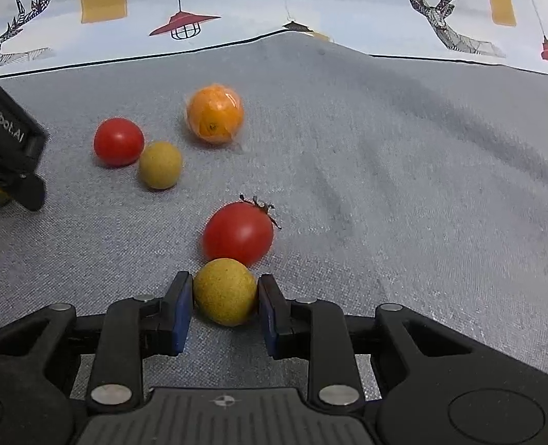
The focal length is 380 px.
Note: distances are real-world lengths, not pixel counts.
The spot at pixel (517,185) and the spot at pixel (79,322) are 26.5 cm apart.
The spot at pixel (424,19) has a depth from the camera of 46.2 cm.
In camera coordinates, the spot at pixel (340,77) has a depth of 31.1 cm.
